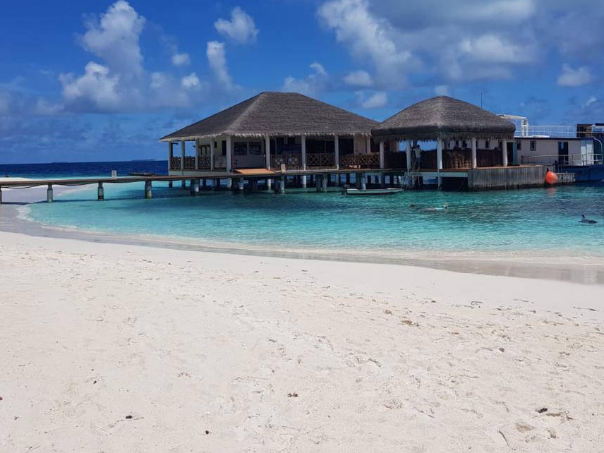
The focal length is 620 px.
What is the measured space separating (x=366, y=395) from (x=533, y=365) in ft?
5.02

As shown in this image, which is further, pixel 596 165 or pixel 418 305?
pixel 596 165

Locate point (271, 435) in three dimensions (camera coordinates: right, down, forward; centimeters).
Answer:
(-18, 123, 370)

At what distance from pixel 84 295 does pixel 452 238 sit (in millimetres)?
10577

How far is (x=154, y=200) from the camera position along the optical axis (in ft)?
103

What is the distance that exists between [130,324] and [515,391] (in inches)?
142

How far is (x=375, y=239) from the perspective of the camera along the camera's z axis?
15849 mm

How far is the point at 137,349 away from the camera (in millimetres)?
5267

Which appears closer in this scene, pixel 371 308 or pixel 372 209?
pixel 371 308

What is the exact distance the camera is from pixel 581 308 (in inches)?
290

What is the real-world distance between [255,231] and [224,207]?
28.5 feet

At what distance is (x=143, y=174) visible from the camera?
46026 mm

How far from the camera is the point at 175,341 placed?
5.54 metres

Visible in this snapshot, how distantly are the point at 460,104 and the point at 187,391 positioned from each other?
31.7 meters

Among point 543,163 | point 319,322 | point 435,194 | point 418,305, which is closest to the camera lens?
point 319,322

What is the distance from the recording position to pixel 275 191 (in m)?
34.8

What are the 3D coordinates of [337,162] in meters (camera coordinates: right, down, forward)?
(2.14, -3.81, 36.70)

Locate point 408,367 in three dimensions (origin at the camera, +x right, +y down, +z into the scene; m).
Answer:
(0.84, 1.11, 4.86)

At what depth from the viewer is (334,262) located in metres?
11.7

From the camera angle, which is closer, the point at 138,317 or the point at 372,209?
the point at 138,317

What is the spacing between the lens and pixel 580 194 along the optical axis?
102 feet

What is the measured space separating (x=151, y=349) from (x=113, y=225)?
16.3 meters

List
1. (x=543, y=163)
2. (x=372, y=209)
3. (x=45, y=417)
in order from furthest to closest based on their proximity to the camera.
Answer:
(x=543, y=163), (x=372, y=209), (x=45, y=417)
